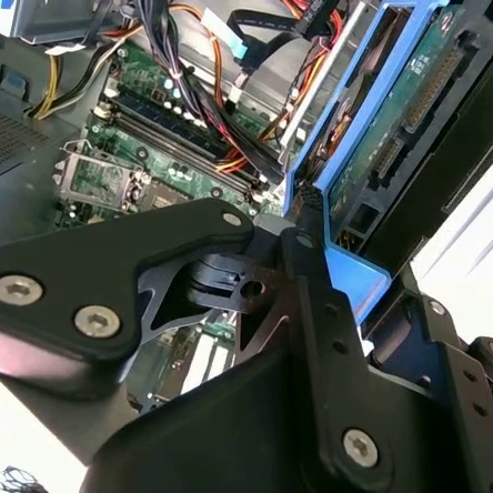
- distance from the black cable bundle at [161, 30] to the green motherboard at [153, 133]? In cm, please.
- The actual distance between the black cable bundle at [161, 30] and the green motherboard at [153, 133] is close to 10.6 cm.
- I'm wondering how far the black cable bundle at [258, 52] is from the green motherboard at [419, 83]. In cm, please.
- The distance separating the green motherboard at [419, 83] and the black cable bundle at [258, 52] is roughly 12.1 cm.
